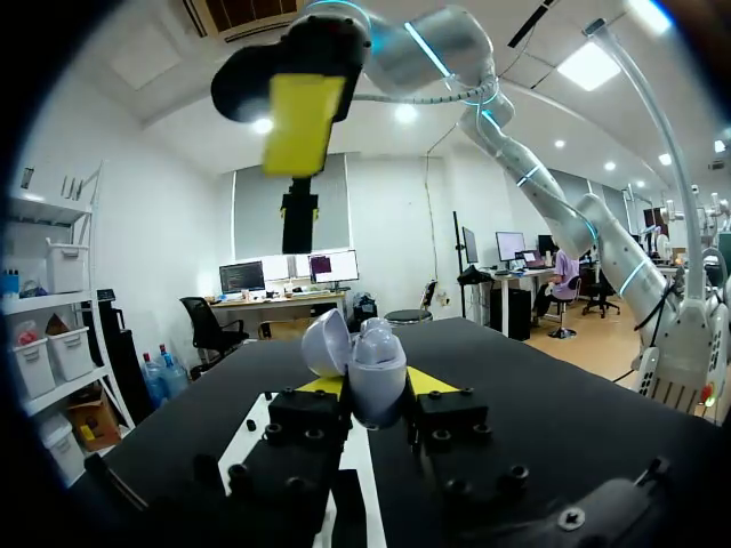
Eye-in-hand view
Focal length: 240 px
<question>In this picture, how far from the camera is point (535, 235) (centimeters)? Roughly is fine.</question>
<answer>Approximately 289 cm.</answer>
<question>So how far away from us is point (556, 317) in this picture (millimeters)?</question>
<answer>Approximately 2314 mm.</answer>
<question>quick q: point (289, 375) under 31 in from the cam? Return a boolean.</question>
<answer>True</answer>
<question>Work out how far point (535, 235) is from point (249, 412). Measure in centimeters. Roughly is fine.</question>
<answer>Approximately 368 cm.</answer>
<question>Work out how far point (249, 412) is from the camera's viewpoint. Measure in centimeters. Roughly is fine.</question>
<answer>Approximately 27 cm.</answer>
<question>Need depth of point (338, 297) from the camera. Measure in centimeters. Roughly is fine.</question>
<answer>Approximately 226 cm.</answer>
